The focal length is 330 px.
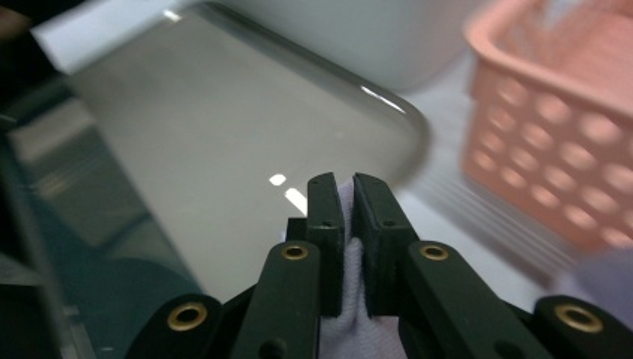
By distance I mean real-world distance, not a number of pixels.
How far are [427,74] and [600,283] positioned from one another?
0.147 meters

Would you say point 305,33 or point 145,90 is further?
point 145,90

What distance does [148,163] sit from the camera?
0.228 m

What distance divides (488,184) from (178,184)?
0.611 feet

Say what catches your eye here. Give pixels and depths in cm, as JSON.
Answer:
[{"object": "lavender sock", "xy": [348, 298], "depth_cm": 8.4}, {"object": "tray", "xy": [224, 118], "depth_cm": 24.2}]

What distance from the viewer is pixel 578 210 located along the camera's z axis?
0.444 ft

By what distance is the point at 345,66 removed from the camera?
0.240 m

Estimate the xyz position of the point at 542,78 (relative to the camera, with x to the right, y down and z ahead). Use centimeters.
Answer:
(7.6, -3.4, 10.8)

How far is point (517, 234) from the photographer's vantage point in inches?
6.30

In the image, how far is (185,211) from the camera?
20.0cm

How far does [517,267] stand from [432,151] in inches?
3.02

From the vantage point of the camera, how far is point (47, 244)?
202mm

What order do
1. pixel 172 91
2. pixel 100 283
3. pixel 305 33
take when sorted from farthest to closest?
pixel 172 91
pixel 305 33
pixel 100 283

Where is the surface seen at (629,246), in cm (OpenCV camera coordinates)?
(12.0, 2.6, 12.4)

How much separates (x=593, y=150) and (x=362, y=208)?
0.089m

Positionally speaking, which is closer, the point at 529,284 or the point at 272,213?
the point at 529,284

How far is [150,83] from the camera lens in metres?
0.284

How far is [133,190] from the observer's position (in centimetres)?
21.6
